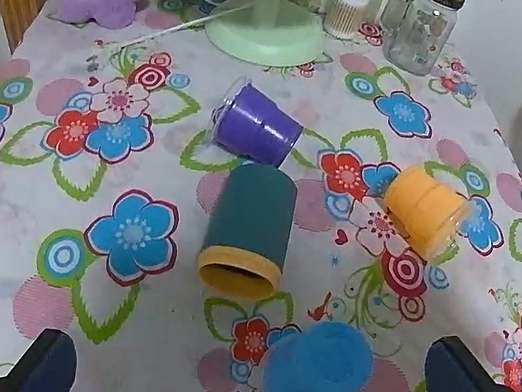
After a horizontal flip of the picture, would the orange cup near (424, 205) sit further to the left or right than the purple cup near (252, 128)?
left
Moving your eyes downward from the top of the picture, which do you hit first: the blue cup near (313, 373) or the orange cup near (424, 205)?
the orange cup
Measuring horizontal pixel position from the image's left edge, is the purple cup near (252, 128) nearer to that edge than the orange cup near (424, 205)?
yes
In a depth map from this camera where larger values mean farther, would the blue cup near (313, 373) have a larger value than the orange cup near (424, 205)?
no
Would the blue cup near (313, 373) need a longer hook than the orange cup near (424, 205) to pull it in to the camera?
no
